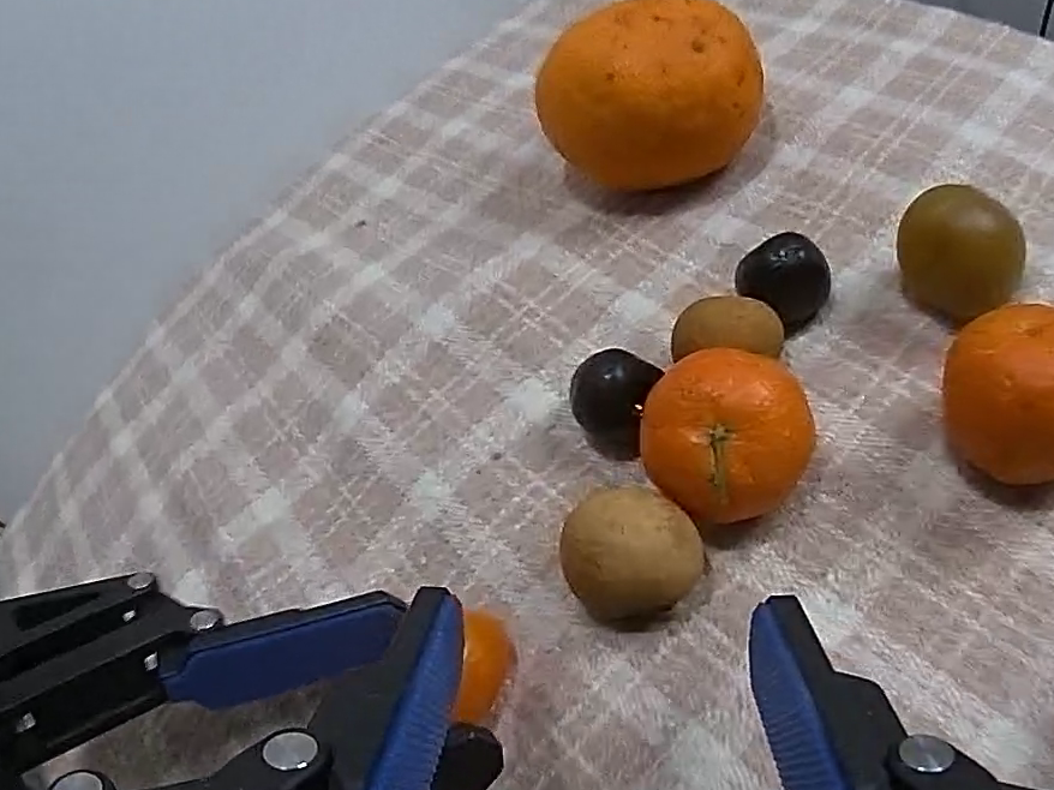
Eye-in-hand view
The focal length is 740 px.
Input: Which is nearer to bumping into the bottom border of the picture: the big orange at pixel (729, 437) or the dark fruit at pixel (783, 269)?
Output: The big orange
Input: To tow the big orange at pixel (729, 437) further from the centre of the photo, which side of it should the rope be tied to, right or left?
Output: Right
